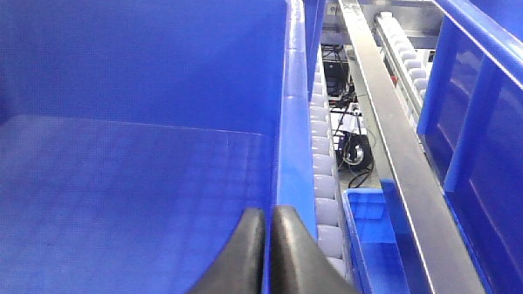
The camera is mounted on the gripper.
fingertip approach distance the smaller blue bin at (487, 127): 21.8 cm
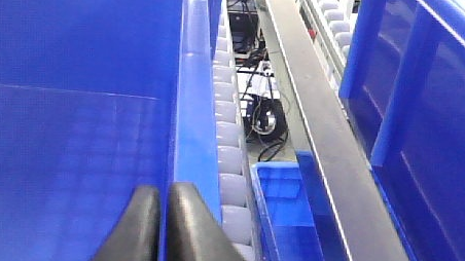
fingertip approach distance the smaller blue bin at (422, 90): 21.8 cm
